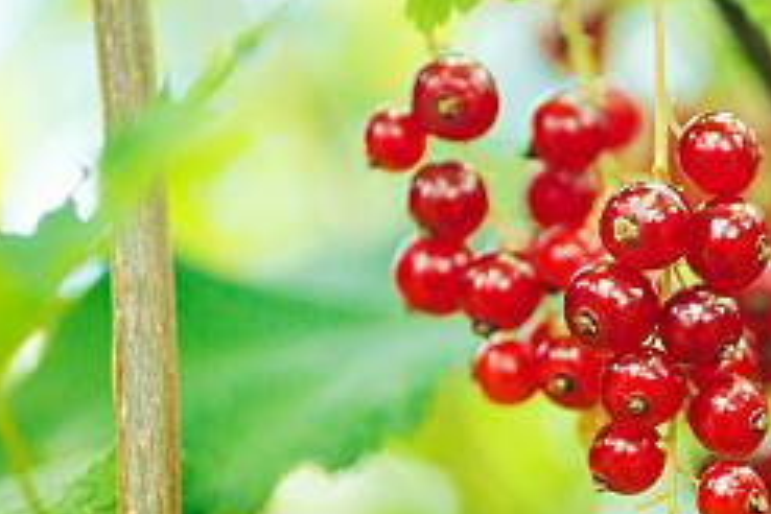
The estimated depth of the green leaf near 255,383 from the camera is 0.327m.
